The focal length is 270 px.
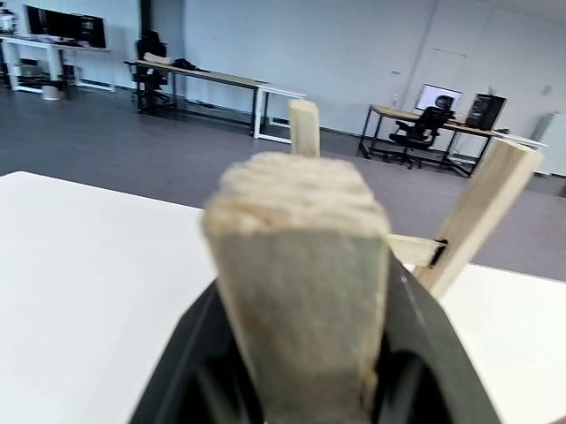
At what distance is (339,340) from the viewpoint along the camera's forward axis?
0.056 meters

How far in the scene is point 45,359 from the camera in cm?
24.0

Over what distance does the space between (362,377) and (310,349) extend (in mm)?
13

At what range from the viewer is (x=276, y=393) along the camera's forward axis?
61 millimetres

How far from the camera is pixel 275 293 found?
5.4cm

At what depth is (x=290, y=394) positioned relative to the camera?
0.061 metres

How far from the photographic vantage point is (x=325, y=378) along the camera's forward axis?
0.059 meters

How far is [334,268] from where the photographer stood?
2.04 inches

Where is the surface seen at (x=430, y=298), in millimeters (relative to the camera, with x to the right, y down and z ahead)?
(33, 17, 64)

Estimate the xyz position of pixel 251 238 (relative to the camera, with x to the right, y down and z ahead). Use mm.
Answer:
(-7, 2, 49)

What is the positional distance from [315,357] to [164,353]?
0.106 feet

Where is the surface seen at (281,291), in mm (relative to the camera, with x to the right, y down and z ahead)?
(-2, 13, 53)

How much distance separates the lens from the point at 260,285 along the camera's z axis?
0.053 metres

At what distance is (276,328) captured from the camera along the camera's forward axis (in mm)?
56
